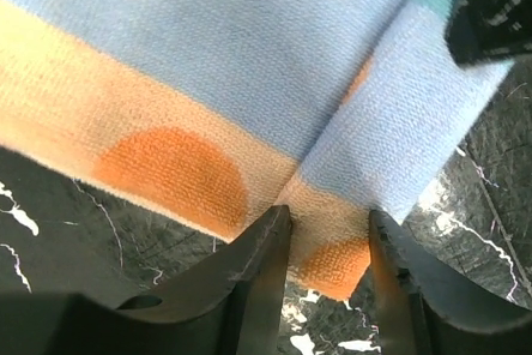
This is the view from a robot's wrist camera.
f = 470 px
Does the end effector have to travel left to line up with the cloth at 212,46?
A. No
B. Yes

B. Yes

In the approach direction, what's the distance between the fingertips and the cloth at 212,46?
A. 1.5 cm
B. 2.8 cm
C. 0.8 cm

B. 2.8 cm

